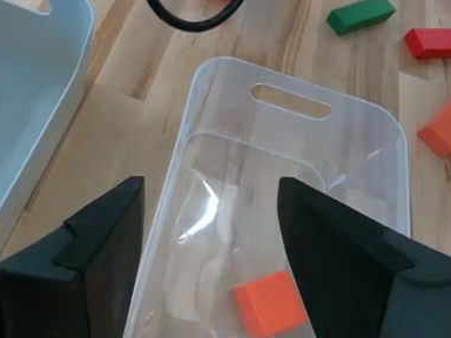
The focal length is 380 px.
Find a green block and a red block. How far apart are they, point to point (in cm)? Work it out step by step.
Green block: at (370, 11), depth ≈ 38.7 cm
Red block: at (445, 44), depth ≈ 38.5 cm
Offset in the image plane ≈ 8.4 cm
Depth offset = 38.7 - 38.5 = 0.2 cm
Total distance = √(offset in the image plane² + depth offset²) = √(8.4² + 0.2²) = 8.4 cm
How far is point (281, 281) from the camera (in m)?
0.230
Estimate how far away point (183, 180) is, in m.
0.283
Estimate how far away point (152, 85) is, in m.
0.315
